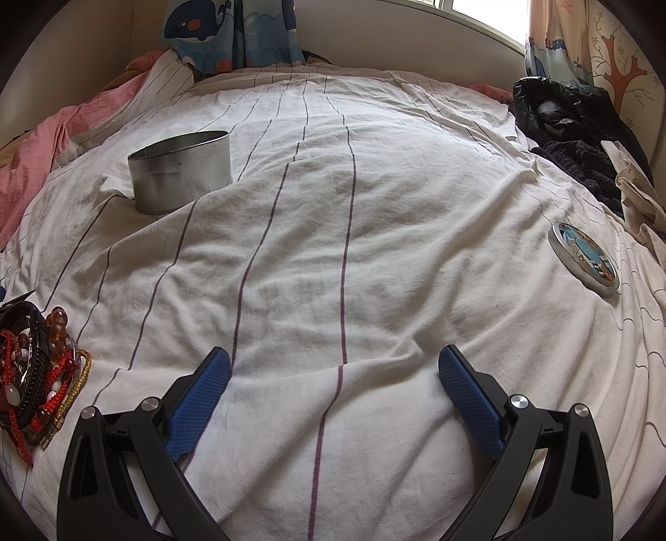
Find out if the white striped sheet at (333, 207) is farther than 9 centimetres from the camera
Write 1 for yes and 0 for no.
1

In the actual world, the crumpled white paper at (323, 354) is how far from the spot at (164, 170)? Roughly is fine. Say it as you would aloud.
No crumpled white paper visible.

Work out how far the spot at (491, 142) is from the camera's viewpoint. Roughly is fine. Say it as you would aloud.
Forty centimetres.

